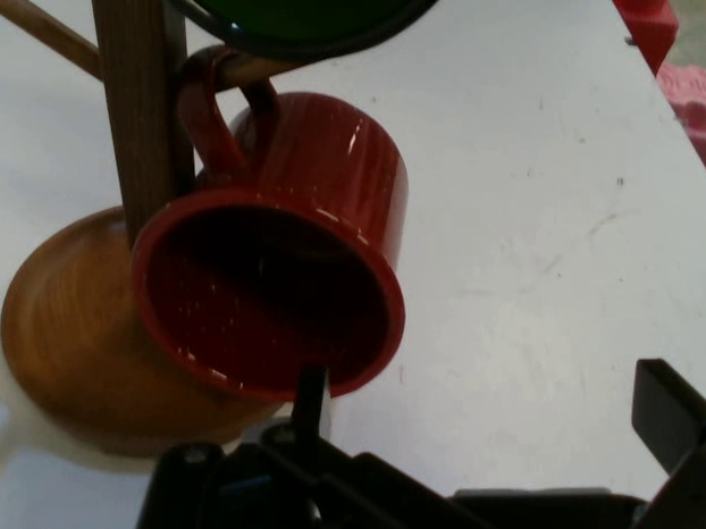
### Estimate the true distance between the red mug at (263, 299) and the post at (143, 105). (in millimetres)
Around 106 mm.

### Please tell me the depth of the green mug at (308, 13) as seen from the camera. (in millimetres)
Around 181 mm.

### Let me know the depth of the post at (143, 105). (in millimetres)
Around 232 mm.

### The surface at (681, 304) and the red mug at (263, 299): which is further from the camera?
The surface at (681, 304).

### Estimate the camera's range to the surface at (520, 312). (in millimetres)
Around 375 mm.

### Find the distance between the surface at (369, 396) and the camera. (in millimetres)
Around 326 mm.

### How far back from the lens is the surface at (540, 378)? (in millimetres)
Around 345 mm.

